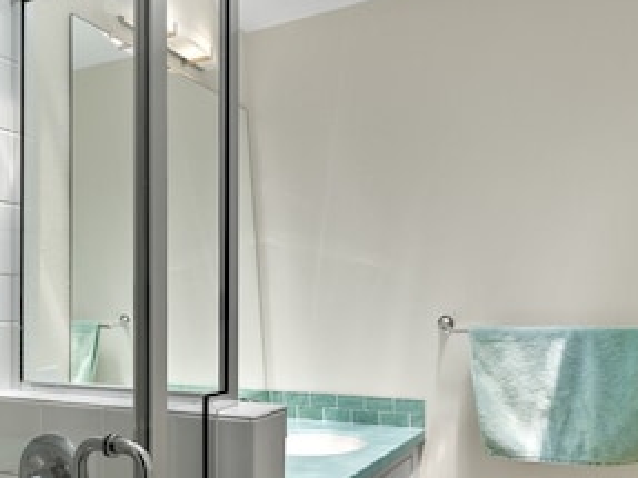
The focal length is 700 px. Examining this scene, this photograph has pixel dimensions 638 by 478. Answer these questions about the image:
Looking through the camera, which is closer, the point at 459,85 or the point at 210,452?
the point at 210,452

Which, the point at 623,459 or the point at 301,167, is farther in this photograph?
the point at 301,167

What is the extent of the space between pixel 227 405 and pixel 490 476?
121cm

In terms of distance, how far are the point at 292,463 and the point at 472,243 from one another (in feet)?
3.01

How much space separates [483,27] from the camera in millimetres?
2292

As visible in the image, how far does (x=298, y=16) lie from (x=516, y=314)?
3.97ft

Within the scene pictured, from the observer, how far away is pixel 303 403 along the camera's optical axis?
233 centimetres

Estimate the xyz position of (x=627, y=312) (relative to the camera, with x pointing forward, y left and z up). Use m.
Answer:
(2.06, -0.82, -0.21)

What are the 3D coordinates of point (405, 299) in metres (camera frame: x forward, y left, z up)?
(2.26, -0.26, -0.19)

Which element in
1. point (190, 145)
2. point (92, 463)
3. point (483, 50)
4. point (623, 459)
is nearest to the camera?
point (92, 463)

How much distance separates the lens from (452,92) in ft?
7.53

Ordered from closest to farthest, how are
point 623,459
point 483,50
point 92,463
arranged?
point 92,463 → point 623,459 → point 483,50

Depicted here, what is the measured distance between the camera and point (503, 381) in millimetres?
2033

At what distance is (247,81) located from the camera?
2.55 meters

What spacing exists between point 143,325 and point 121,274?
0.09m

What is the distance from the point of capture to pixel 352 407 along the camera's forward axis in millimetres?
2272

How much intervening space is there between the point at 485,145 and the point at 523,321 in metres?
0.53

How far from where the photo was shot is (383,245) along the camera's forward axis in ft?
7.55

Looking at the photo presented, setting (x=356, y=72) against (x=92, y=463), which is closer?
(x=92, y=463)

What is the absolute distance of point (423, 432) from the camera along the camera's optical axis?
7.19ft

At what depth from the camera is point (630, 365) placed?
76.9 inches

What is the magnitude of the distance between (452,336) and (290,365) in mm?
536

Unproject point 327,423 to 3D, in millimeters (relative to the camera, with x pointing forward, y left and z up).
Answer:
(2266, -24, -603)
